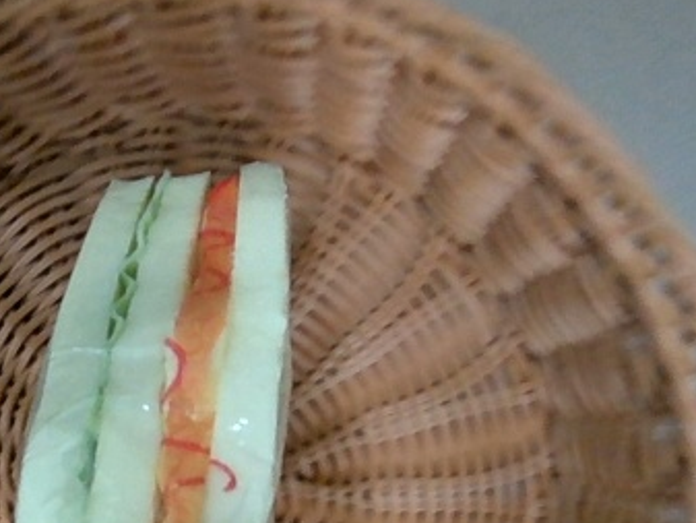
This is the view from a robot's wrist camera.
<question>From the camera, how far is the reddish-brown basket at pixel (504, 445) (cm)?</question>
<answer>approximately 23.2cm</answer>
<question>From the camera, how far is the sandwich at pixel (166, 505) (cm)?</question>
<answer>approximately 13.2cm</answer>
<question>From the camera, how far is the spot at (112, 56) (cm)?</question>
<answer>approximately 20.5cm</answer>
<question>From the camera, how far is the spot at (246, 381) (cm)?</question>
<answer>approximately 14.6cm</answer>
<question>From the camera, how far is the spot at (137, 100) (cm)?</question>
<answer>approximately 22.0cm</answer>
